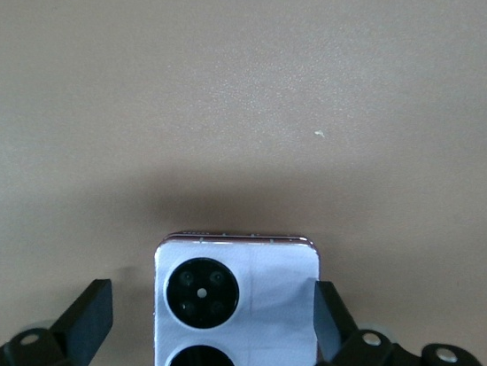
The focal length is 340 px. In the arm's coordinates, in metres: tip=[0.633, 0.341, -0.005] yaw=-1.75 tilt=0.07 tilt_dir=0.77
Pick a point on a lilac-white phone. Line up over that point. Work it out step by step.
Lilac-white phone: pixel (277, 298)
Going straight down, the gripper lands at: (214, 288)
Error right in the image ≈ 0.029 m
Error up in the image ≈ 0.000 m
Image right, in the arm's axes = (cos(yaw), sin(yaw)) = (cos(-1.75), sin(-1.75)) = (-0.178, -0.984)
Image up, in the arm's axes = (-sin(yaw), cos(yaw)) = (0.984, -0.178)
Move = error right · image right + error up · image up = 0.029 · (-0.178, -0.984) + 0.000 · (0.984, -0.178) = (-0.005, -0.029) m
Goal = tip + move = (0.633, 0.341) + (-0.005, -0.029) = (0.628, 0.312) m
Distance to move = √((-0.005)² + (-0.029)²) = 0.029 m
Lined up before the move (within 0.02 m)? 0.029 ≥ 0.02, so no
